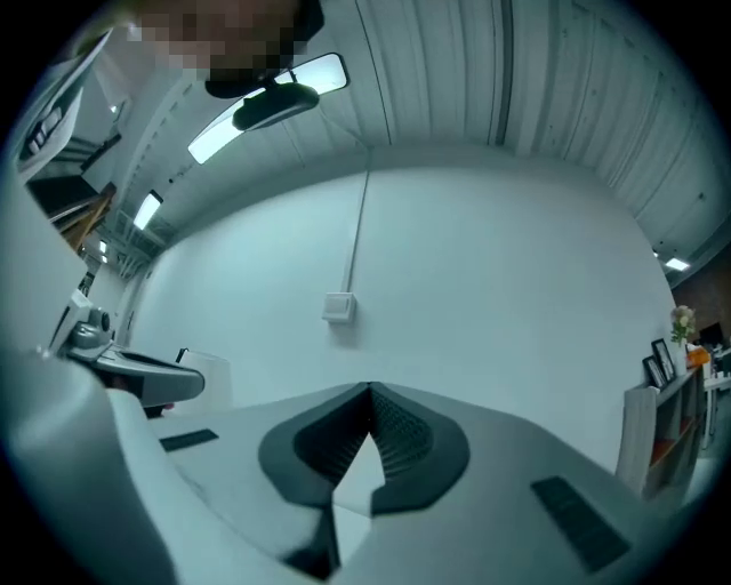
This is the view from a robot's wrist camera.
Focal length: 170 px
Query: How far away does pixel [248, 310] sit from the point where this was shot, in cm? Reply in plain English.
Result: The picture puts pixel [248, 310] at a depth of 64.4 cm.
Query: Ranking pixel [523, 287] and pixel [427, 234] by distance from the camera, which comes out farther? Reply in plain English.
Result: Looking at pixel [523, 287] and pixel [427, 234], the one further back is pixel [427, 234].
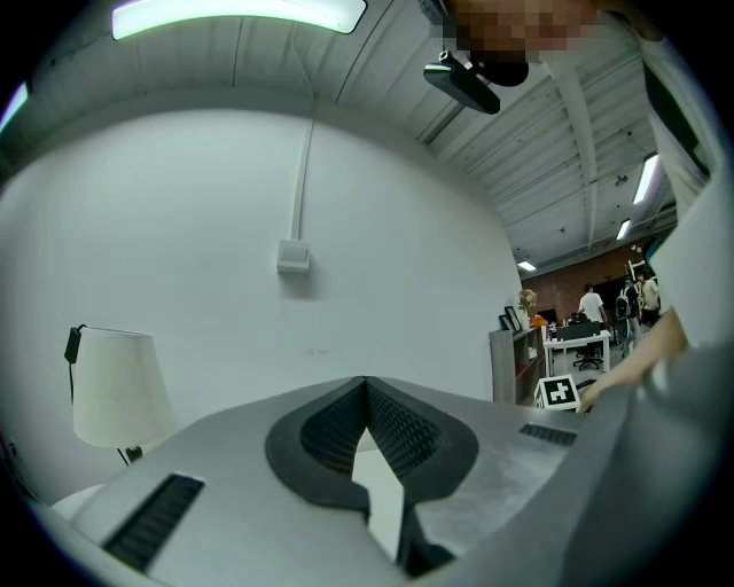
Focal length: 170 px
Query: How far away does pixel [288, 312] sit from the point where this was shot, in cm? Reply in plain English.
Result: The picture puts pixel [288, 312] at a depth of 45.0 cm.
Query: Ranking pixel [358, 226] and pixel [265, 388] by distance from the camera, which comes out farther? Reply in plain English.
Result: Looking at pixel [358, 226] and pixel [265, 388], the one further back is pixel [358, 226].
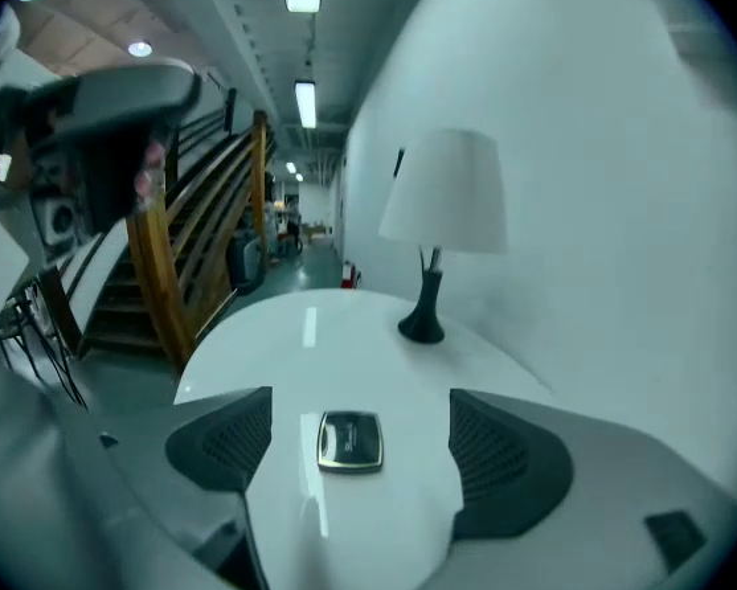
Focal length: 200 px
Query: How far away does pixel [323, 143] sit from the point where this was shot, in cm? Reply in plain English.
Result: The picture puts pixel [323, 143] at a depth of 318.8 cm.
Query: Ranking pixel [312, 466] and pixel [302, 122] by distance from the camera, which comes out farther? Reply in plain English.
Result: Looking at pixel [312, 466] and pixel [302, 122], the one further back is pixel [302, 122].
